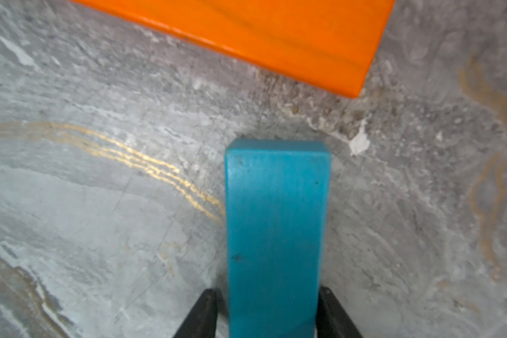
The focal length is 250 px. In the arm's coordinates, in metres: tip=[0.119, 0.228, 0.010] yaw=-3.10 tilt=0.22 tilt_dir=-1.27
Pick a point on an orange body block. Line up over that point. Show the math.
Orange body block: pixel (288, 7)
Where the gripper would land: (270, 303)
Gap right in the picture: about 0.006 m
Gap up in the picture: about 0.092 m
Picture right, in the arm's axes = (cos(yaw), sin(yaw)) = (cos(-3.10), sin(-3.10)) = (-0.999, -0.042)
Picture up, in the arm's axes = (-sin(yaw), cos(yaw)) = (0.042, -0.999)
Move = gap right * picture right + gap up * picture up = 0.006 * (-0.999, -0.042) + 0.092 * (0.042, -0.999) = (-0.002, -0.092) m
Target = tip + move = (0.119, 0.228) + (-0.002, -0.092) = (0.117, 0.136) m
Distance to move = sqrt((-0.002)^2 + (-0.092)^2) = 0.092 m
Lined up to begin with (within 0.02 m)? 0.092 >= 0.02, so no
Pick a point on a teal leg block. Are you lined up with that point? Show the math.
Teal leg block: pixel (276, 171)
Where the gripper would land: (270, 303)
Gap right in the picture: about 0.003 m
Gap up in the picture: about 0.054 m
Picture right, in the arm's axes = (cos(yaw), sin(yaw)) = (cos(-3.10), sin(-3.10)) = (-0.999, -0.042)
Picture up, in the arm's axes = (-sin(yaw), cos(yaw)) = (0.042, -0.999)
Move = gap right * picture right + gap up * picture up = 0.003 * (-0.999, -0.042) + 0.054 * (0.042, -0.999) = (-0.001, -0.054) m
Target = tip + move = (0.119, 0.228) + (-0.001, -0.054) = (0.118, 0.174) m
Distance to move = sqrt((-0.001)^2 + (-0.054)^2) = 0.054 m
Lined up (within 0.02 m)? 0.054 >= 0.02, so no
